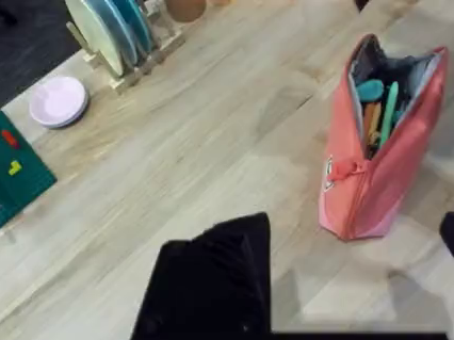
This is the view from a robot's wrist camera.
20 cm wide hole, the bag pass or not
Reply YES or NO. YES
